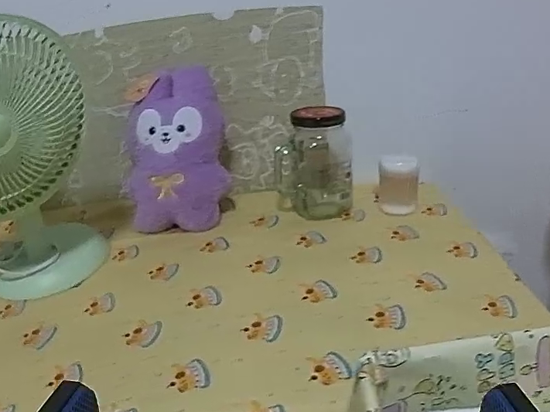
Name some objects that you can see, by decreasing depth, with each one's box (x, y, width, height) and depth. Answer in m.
- white candle: [377, 155, 42, 61], 0.609 m
- glass jar: [274, 106, 79, 114], 0.606 m
- purple plush toy: [126, 66, 105, 167], 0.591 m

